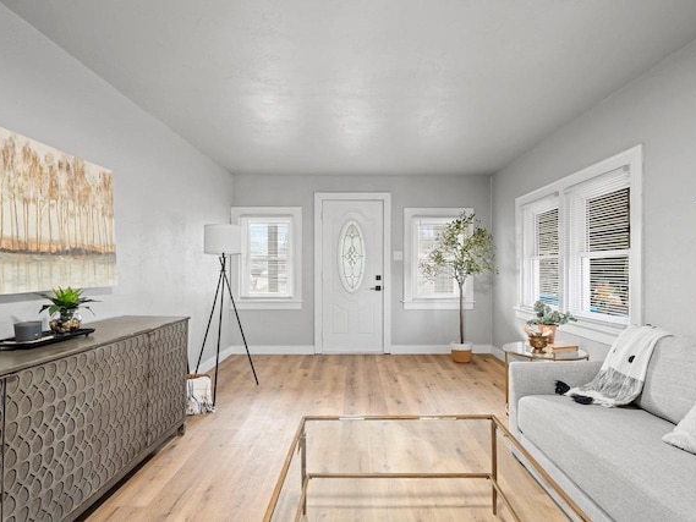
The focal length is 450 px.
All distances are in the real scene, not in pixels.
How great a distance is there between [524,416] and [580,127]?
248cm

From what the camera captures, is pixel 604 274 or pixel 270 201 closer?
pixel 604 274

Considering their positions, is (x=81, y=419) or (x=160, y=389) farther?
(x=160, y=389)

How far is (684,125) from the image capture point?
8.45 feet

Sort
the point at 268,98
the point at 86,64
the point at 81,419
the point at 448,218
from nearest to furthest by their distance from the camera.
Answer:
the point at 81,419
the point at 86,64
the point at 268,98
the point at 448,218

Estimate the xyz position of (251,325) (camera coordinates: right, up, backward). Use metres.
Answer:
(-1.33, -0.90, -6.19)

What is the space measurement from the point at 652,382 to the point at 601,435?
24.1 inches

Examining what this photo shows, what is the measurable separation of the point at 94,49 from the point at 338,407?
314cm

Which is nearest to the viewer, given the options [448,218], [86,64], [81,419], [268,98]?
[81,419]

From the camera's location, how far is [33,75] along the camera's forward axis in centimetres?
246

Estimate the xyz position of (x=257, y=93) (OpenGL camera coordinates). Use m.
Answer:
(-0.67, 1.24, -3.31)

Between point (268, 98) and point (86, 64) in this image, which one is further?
point (268, 98)

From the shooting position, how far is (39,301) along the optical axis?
2.51 metres

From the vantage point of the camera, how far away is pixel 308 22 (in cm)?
233

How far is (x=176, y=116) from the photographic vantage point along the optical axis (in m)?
3.86

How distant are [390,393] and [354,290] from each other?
2.08m

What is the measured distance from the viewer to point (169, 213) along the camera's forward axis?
4185 mm

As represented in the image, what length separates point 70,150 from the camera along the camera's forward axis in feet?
9.13

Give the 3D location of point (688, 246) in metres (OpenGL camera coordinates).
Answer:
(1.99, 0.09, -2.56)

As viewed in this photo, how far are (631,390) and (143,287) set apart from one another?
354 centimetres

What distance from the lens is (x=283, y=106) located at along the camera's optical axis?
359 centimetres

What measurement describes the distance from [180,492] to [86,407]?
2.39 feet

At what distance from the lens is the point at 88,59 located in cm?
279
